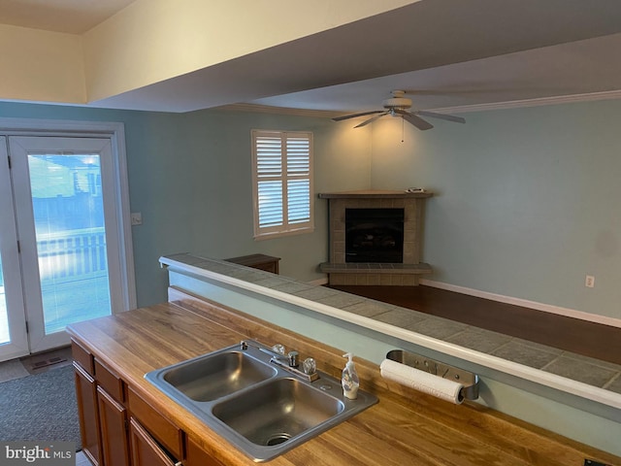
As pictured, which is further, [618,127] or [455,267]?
[455,267]

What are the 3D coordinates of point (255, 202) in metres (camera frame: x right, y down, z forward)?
(-0.68, -0.38, 5.30)

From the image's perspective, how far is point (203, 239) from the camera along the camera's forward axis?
4.82 m

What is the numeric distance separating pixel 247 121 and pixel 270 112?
14.4 inches

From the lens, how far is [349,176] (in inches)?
256

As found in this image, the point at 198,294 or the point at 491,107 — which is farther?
the point at 491,107

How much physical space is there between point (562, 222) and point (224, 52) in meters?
4.58

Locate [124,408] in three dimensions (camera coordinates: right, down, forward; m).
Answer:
(-0.82, 0.77, 1.89)

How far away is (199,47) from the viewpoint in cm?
184

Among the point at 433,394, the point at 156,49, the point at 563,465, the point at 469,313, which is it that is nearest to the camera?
the point at 563,465

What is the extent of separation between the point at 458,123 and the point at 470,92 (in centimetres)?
134

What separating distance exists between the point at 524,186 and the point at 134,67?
4564 mm

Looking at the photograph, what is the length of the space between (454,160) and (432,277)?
1.68 metres

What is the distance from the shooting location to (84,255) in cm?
404

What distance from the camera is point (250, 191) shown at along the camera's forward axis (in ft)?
17.2

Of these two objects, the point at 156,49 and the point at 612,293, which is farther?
the point at 612,293

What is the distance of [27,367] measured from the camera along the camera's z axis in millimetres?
3670

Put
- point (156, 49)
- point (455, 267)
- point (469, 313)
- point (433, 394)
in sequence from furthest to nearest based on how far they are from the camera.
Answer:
point (455, 267) → point (469, 313) → point (156, 49) → point (433, 394)

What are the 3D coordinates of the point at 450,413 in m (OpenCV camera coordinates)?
(0.47, 0.60, 1.43)

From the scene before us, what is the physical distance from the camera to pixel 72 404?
3100 millimetres

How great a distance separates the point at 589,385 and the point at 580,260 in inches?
170

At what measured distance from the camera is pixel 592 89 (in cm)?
430

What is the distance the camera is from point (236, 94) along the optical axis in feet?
8.40
